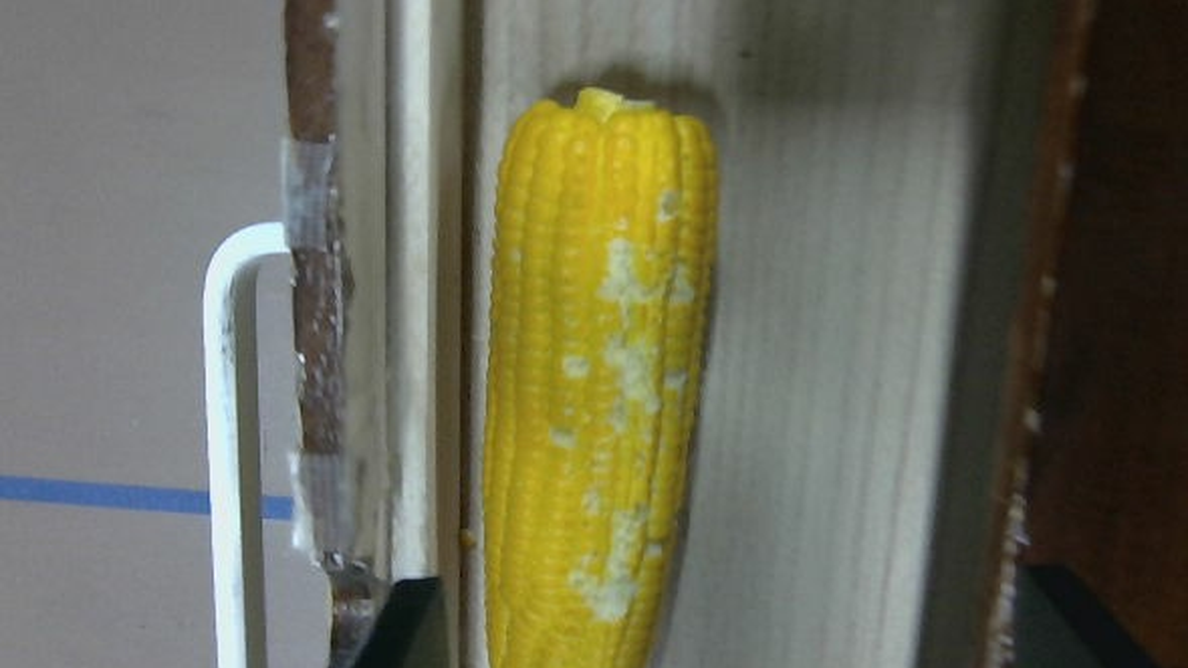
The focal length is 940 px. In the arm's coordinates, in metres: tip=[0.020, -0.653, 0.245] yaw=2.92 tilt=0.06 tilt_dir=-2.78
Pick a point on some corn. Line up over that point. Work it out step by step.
Corn: at (608, 182)
Spot straight below the gripper: (691, 478)
Error right in the picture ≈ -0.018 m
Error up in the picture ≈ 0.071 m
Picture right, in the arm's axes = (cos(yaw), sin(yaw)) = (cos(2.92), sin(2.92)) = (-0.976, 0.220)
Picture up, in the arm's axes = (-sin(yaw), cos(yaw)) = (-0.220, -0.976)
Move = error right × picture right + error up × picture up = -0.018 × (-0.976, 0.220) + 0.071 × (-0.220, -0.976) = (0.002, -0.073) m
Goal = tip + move = (0.020, -0.653) + (0.002, -0.073) = (0.022, -0.726) m
Distance to move = √(0.002² + (-0.073)²) = 0.073 m
Already lined up (within 0.02 m)? 0.073 ≥ 0.02, so no
